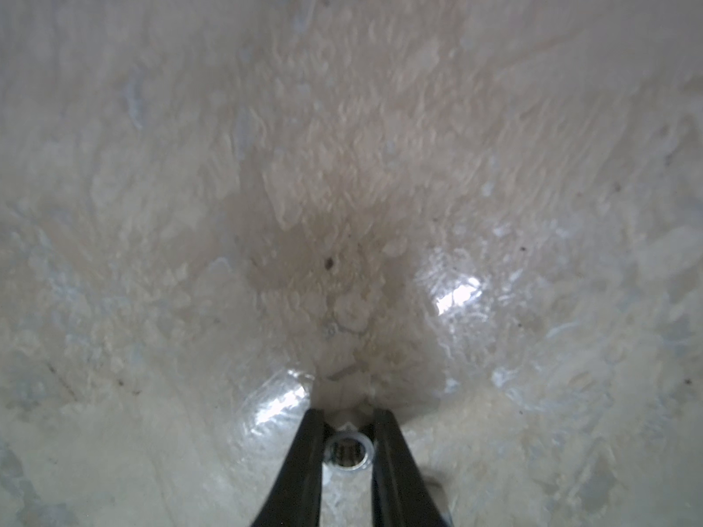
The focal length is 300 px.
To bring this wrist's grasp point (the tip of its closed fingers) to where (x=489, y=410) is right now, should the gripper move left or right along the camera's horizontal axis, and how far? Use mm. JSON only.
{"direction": "right", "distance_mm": 45}

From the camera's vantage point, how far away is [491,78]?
7.1cm

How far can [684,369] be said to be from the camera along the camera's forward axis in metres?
0.09

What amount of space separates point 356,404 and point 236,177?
0.243 ft

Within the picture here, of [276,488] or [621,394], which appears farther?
[621,394]

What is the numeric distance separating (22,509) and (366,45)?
19.5 centimetres

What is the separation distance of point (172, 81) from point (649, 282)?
0.14 metres

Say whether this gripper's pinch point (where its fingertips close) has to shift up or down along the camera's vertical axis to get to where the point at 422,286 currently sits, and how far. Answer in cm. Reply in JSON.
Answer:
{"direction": "up", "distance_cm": 4.4}

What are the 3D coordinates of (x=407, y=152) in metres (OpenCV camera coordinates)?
(0.014, -0.026, 0.075)

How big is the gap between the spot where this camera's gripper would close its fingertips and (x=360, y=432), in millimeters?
5

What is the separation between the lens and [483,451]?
102mm

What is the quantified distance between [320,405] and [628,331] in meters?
0.10

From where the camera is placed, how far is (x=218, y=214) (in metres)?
0.08

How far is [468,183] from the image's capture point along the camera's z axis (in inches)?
3.05

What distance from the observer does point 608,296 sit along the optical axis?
86 mm

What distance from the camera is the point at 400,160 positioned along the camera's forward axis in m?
0.08

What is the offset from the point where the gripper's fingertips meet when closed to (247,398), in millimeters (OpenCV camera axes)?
(-34, -8, 2)

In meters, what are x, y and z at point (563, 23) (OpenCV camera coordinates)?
(0.048, -0.051, 0.067)

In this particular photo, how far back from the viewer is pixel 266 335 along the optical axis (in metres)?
0.09

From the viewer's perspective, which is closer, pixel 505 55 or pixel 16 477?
pixel 505 55

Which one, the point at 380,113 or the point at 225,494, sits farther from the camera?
the point at 225,494

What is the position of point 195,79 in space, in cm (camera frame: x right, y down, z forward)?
(-3.8, -4.2, 7.1)

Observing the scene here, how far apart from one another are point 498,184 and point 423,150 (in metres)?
0.02

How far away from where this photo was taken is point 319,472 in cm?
7.8

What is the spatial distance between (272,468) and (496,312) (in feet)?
0.30
